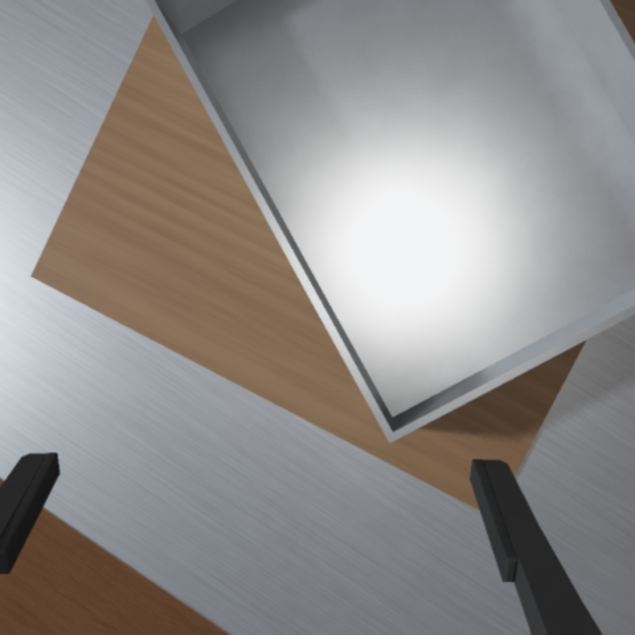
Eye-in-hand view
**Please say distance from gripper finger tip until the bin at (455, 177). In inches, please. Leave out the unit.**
12.3

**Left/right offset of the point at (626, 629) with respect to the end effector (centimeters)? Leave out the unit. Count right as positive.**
+18.2

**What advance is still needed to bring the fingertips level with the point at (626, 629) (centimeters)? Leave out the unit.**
20.2

